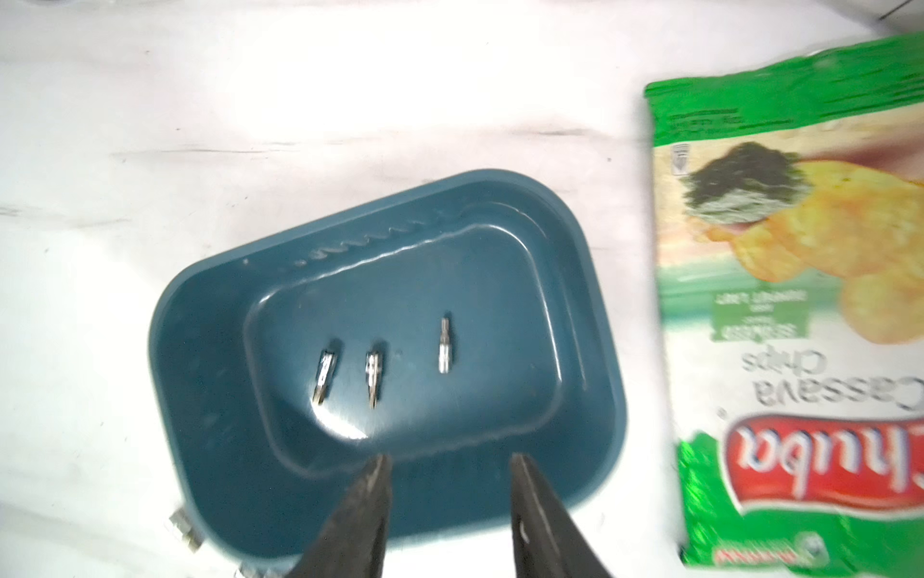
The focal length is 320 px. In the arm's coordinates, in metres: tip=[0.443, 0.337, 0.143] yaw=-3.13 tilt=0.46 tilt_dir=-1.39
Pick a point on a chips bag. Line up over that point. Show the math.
Chips bag: at (790, 147)
Going straight down, the gripper lands at: (469, 367)
Offset right in the image ≈ 0.181 m
Offset up in the image ≈ 0.124 m
Image right, in the arm's axes = (cos(yaw), sin(yaw)) = (cos(-3.13), sin(-3.13)) = (-1.000, -0.012)
Image up, in the arm's axes = (-sin(yaw), cos(yaw)) = (0.012, -1.000)
Move = offset right × image right + offset up × image up = 0.181 × (-1.000, -0.012) + 0.124 × (0.012, -1.000) = (-0.180, -0.126) m
Target = tip + move = (0.443, 0.337) + (-0.180, -0.126) = (0.263, 0.211) m
Length of the move = √((-0.180)² + (-0.126)²) = 0.220 m
Lined up before moving (within 0.02 m)? 0.220 ≥ 0.02, so no
